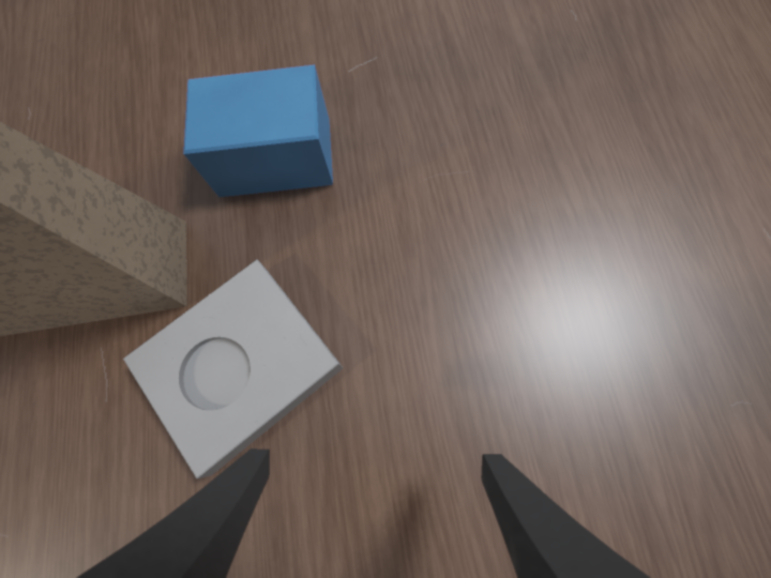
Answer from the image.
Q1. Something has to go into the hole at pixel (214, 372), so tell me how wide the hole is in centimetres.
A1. 3.1

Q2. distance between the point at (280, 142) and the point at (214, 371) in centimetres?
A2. 10.3

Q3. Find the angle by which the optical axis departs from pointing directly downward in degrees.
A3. 18

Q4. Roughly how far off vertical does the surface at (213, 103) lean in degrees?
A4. 90

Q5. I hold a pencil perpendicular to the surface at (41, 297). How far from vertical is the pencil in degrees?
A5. 90

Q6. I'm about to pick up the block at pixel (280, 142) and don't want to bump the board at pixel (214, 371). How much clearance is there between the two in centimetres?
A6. 4.2

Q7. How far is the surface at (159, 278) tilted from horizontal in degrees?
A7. 90

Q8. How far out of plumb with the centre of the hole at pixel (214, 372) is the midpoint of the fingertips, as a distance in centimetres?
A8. 7.9

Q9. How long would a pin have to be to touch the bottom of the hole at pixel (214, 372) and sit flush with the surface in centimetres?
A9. 0.4

